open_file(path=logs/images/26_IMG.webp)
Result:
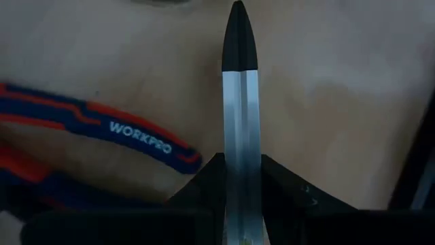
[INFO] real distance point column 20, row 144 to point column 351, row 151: 238 millimeters.
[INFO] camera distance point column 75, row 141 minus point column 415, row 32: -119 millimeters.
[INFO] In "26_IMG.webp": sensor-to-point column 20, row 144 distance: 98 millimeters.
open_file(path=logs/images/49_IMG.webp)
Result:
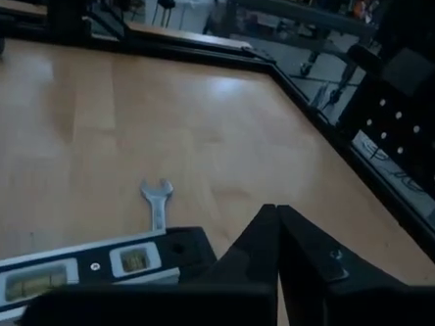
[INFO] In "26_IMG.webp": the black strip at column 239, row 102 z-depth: 91 millimeters.
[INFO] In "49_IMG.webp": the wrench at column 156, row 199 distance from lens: 298 millimeters.
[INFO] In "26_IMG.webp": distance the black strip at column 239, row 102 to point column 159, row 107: 53 millimeters.
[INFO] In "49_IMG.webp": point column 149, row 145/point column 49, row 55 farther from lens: Point column 49, row 55.
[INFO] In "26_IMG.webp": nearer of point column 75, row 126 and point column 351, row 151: Point column 75, row 126.
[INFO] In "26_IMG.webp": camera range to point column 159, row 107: 124 millimeters.
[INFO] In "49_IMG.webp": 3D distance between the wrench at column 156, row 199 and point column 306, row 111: 328 millimeters.
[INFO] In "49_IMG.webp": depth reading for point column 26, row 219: 255 millimeters.
